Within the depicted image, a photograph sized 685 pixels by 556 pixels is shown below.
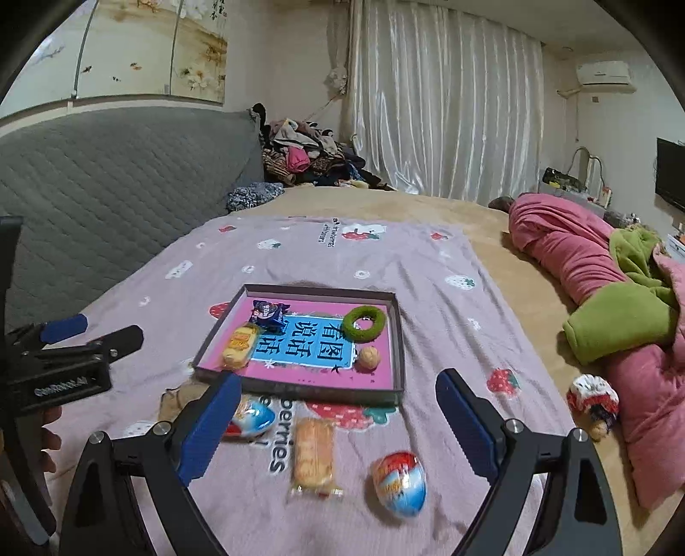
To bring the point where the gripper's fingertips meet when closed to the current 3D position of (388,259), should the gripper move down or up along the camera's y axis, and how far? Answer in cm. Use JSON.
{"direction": "up", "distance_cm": 13.5}

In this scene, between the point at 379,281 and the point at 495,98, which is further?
the point at 495,98

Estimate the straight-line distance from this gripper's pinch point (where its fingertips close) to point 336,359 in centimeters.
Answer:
27.1

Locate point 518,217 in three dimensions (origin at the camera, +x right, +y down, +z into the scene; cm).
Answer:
(62.7, -28.7, 73.6)

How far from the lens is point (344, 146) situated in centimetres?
220.6

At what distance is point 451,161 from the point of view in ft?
7.268

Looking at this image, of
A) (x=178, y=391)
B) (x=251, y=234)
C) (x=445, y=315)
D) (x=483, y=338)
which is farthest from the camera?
(x=251, y=234)

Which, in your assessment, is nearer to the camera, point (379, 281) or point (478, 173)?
point (379, 281)

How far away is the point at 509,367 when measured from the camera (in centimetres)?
35.5

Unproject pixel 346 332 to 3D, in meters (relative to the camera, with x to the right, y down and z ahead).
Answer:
(0.012, 0.055, 0.434)

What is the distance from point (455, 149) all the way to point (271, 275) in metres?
2.499

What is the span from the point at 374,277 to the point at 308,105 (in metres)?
2.495

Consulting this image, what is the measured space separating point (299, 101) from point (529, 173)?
103.86 inches

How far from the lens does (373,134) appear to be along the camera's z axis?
2139mm

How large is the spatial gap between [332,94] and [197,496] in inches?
116.14

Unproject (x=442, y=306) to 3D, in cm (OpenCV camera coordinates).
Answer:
(20.8, 1.5, 50.2)

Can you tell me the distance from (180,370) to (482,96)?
3.105 m

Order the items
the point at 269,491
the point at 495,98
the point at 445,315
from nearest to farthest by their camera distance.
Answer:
the point at 269,491 → the point at 445,315 → the point at 495,98

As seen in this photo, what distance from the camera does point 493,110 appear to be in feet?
6.017

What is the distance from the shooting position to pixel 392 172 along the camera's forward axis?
2.259 metres

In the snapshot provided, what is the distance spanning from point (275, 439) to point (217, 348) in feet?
0.634

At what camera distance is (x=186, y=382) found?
336 millimetres

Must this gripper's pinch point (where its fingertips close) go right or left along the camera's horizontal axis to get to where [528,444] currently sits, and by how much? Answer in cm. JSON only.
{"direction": "right", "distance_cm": 5.8}

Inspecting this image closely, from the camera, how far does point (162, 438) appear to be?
0.201ft

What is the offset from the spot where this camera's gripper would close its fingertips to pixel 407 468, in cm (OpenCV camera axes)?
(6.1, 11.8, 7.0)

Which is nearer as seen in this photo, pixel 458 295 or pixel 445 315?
pixel 445 315

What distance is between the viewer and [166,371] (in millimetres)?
343
